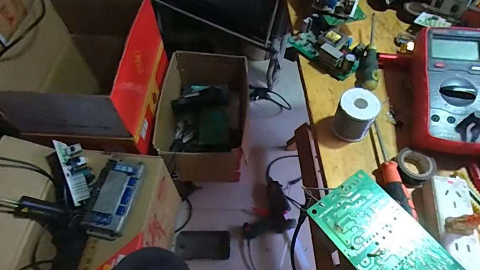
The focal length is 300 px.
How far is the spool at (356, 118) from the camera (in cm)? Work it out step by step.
Edge pixels: (367, 89), (342, 140)
Physical size parallel to the image plane: about 7.8 cm
Size in the image = sqrt((367 - 342)^2 + (140 - 89)^2) = 57 px
Distance = focal length * physical size / size in the image = 300 * 7.8 / 57 = 41.1 cm
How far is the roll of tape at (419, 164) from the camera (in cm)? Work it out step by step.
Edge pixels: (397, 167), (437, 167)
Physical size parallel to the image plane: about 5.2 cm
Size in the image = 437 - 397 = 40 px
Distance = focal length * physical size / size in the image = 300 * 5.2 / 40 = 39.0 cm
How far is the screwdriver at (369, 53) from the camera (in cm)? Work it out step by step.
Edge pixels: (375, 13), (358, 85)
Physical size parallel to the image plane: about 11.9 cm
Size in the image = sqrt((375 - 358)^2 + (85 - 13)^2) = 74 px
Distance = focal length * physical size / size in the image = 300 * 11.9 / 74 = 48.2 cm
